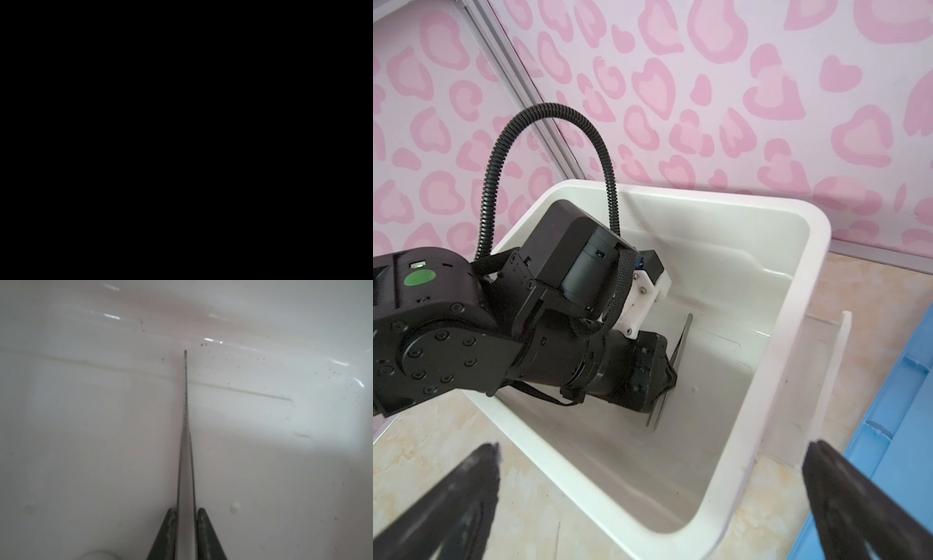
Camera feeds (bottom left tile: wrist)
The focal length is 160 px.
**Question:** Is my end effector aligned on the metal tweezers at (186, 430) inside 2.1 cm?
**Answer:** No

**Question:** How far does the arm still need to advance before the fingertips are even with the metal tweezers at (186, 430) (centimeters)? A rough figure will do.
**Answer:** 2 cm

